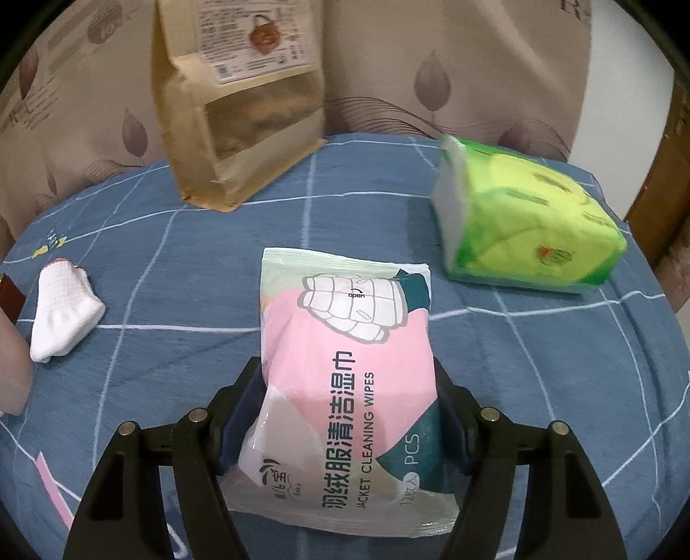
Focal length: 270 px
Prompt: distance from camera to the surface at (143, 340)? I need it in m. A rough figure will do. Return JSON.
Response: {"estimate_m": 0.12}

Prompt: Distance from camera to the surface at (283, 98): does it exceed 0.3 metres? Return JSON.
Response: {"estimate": false}

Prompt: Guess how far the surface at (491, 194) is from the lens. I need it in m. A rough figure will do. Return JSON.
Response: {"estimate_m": 0.11}

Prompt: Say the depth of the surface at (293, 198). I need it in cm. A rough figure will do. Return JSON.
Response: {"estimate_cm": 21}

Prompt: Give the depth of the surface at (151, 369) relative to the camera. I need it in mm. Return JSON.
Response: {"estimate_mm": 113}

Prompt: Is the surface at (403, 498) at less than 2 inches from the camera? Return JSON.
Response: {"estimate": false}

